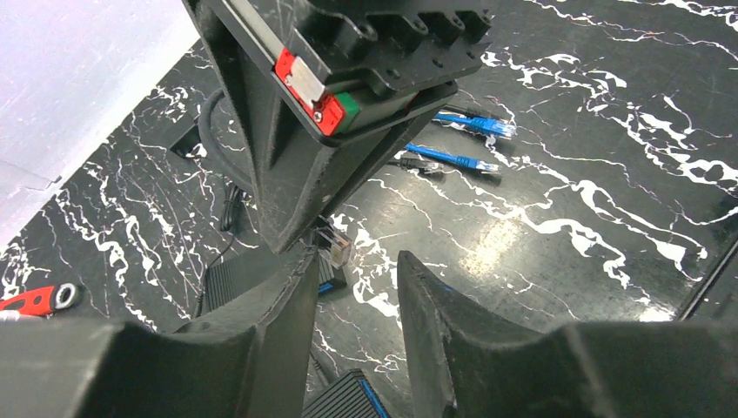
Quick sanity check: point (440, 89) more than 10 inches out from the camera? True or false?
False.

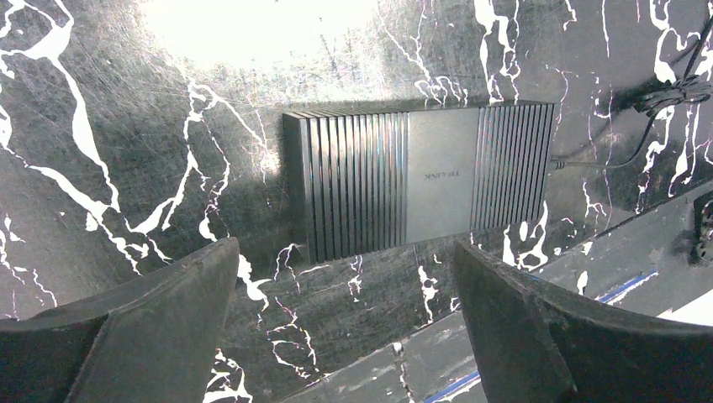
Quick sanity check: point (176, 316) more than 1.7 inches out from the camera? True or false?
True.

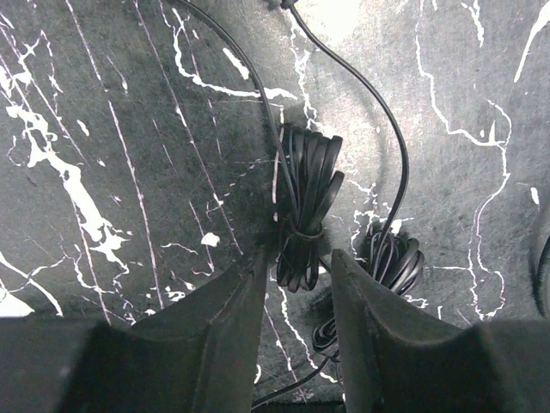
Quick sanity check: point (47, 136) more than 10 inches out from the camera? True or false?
False.

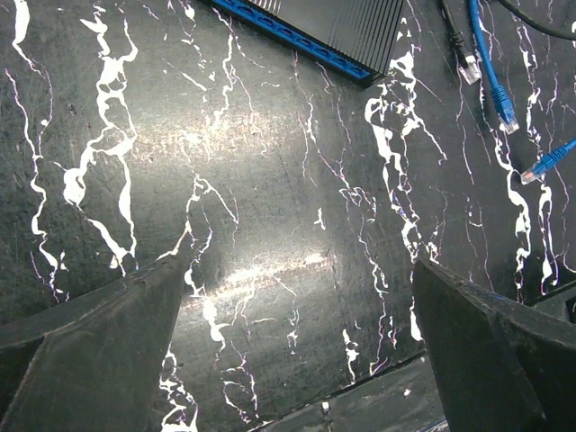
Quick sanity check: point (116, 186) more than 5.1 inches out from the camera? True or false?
True.

